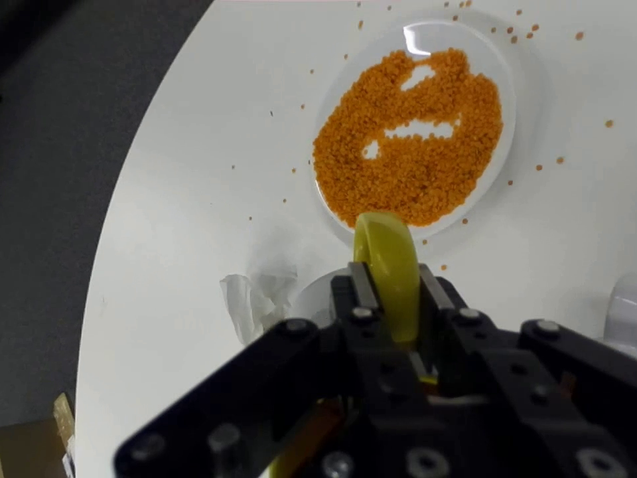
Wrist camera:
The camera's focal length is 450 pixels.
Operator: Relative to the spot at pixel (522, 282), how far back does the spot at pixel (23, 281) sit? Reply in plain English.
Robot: Roughly 254.3 cm.
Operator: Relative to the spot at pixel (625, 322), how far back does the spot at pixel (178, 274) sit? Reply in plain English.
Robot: Roughly 36.9 cm.
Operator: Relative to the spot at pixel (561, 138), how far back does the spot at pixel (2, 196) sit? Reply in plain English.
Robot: Roughly 293.5 cm.
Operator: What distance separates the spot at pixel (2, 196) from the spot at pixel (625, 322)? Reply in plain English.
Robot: Close to 394.3 cm.
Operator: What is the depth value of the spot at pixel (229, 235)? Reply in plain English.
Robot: I'd estimate 53.9 cm.
